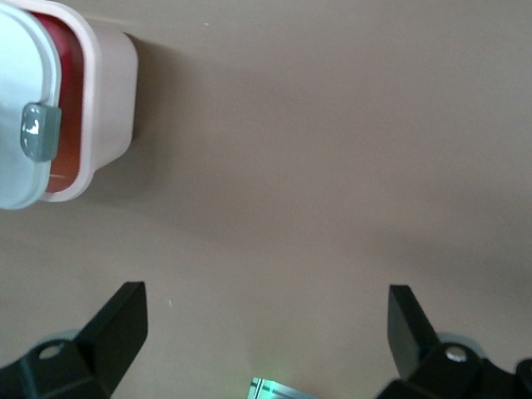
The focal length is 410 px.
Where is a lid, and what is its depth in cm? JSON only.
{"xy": [6, 56], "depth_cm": 42.2}
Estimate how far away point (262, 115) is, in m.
0.585
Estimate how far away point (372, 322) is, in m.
0.628
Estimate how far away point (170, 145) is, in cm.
61.8
